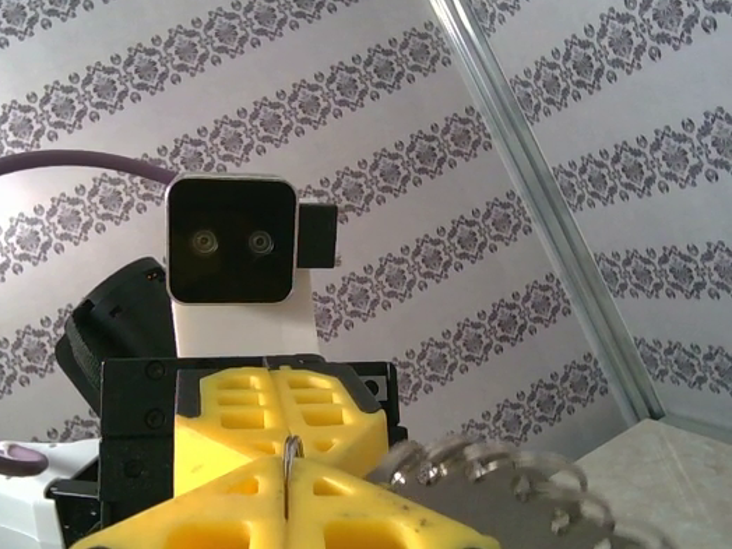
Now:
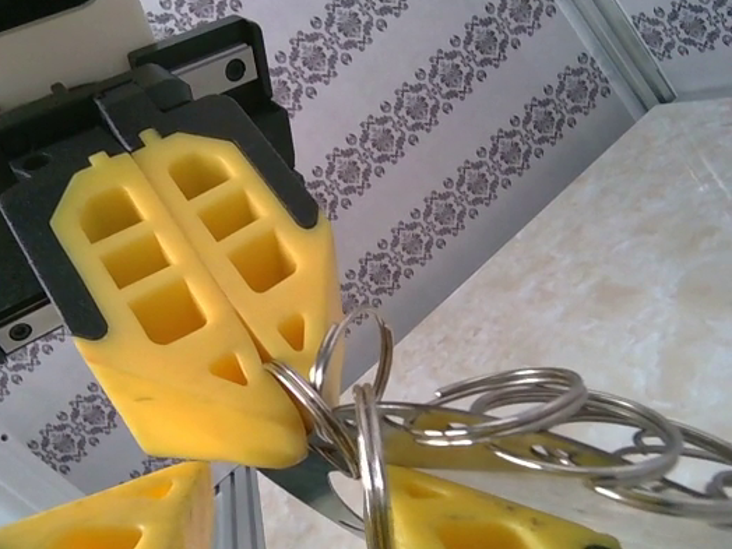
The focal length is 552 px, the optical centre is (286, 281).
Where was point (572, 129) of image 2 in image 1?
[570, 416]
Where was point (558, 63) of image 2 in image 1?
[565, 356]
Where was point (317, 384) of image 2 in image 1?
moved
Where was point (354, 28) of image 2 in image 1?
[398, 282]
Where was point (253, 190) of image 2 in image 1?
moved
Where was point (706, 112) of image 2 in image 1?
[691, 445]
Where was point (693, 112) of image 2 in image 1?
[680, 440]
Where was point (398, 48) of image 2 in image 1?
[432, 308]
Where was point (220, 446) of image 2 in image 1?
moved
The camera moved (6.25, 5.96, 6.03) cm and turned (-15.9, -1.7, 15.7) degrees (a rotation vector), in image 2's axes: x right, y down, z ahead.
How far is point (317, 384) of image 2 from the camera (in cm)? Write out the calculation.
In image 1: it moved, so can't triangulate
Depth by eye ≈ 9.0 cm
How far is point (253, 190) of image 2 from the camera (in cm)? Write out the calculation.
In image 1: it moved, so can't triangulate
Depth by eye ≈ 10.7 cm
